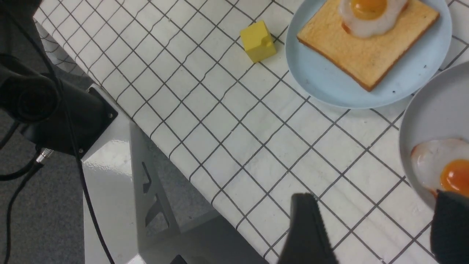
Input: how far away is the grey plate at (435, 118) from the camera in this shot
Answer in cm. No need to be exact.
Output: 36 cm
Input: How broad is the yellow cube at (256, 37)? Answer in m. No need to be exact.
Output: 0.04 m
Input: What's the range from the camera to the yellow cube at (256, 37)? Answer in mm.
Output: 435 mm
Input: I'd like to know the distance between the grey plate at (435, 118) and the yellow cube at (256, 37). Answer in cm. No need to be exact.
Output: 23 cm
